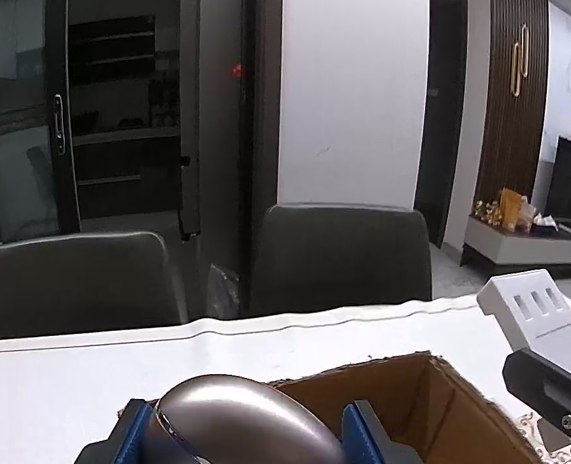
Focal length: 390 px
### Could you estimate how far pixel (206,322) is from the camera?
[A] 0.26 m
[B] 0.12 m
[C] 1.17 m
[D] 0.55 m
D

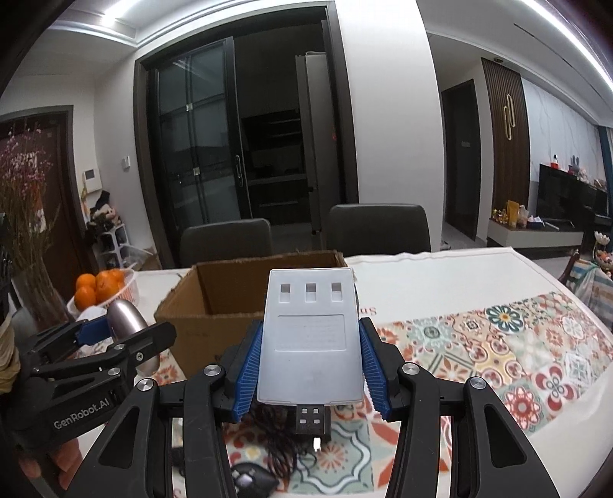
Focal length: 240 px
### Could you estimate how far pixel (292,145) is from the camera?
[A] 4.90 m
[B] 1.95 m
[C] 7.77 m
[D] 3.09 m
D

